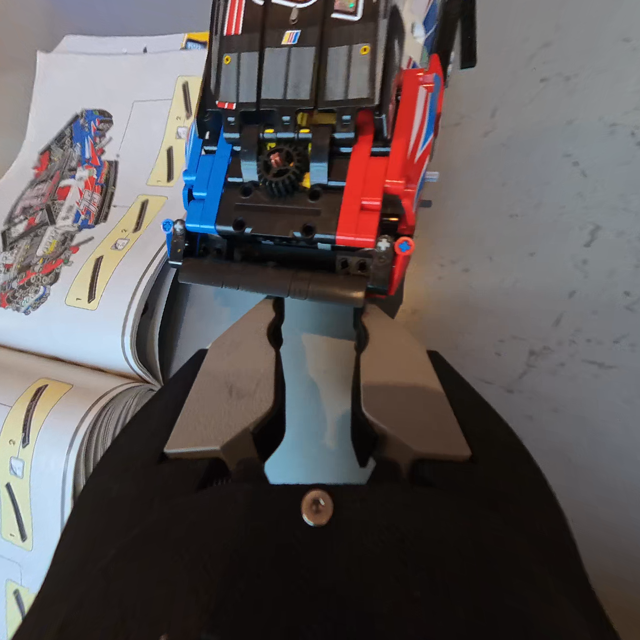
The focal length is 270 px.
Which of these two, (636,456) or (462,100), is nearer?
(636,456)

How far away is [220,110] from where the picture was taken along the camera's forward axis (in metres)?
0.116

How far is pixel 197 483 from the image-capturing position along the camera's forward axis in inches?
2.24

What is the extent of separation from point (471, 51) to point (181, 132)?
0.195 metres

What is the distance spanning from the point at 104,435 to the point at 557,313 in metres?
0.238

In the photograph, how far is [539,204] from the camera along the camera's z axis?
0.141m

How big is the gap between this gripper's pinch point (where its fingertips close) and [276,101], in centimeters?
8.7

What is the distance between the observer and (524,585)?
41 millimetres

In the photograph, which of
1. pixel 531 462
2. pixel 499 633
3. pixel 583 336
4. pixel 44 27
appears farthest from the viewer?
pixel 44 27

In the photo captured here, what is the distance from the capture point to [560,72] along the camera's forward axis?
14.6 centimetres

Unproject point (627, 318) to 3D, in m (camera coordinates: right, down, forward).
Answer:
(0.145, -0.001, 0.127)

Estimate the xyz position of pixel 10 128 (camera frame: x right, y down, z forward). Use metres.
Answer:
(-0.277, -0.171, 0.241)

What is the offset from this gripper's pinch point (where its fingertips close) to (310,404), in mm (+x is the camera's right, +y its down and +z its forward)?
(-5, 64, 3)

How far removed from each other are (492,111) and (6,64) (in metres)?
0.423

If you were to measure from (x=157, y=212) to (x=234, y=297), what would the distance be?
78 millimetres

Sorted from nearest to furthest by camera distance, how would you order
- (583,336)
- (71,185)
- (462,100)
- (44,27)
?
(583,336) → (462,100) → (71,185) → (44,27)

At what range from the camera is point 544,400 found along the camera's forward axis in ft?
0.428

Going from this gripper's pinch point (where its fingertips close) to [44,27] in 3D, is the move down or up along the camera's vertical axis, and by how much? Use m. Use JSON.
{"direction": "up", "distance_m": 0.253}

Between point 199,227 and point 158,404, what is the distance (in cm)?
8.3

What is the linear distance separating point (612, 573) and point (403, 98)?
222 mm

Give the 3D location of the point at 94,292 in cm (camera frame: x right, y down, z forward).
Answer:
(-13.1, -1.6, 15.6)

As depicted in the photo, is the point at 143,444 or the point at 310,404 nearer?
the point at 143,444

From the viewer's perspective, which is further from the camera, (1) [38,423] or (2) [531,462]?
(1) [38,423]

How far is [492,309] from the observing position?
5.53 inches

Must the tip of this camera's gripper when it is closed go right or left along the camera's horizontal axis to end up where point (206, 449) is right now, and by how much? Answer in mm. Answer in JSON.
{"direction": "left", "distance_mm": 26}

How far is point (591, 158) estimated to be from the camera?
0.453 feet

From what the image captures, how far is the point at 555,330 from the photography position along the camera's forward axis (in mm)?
133
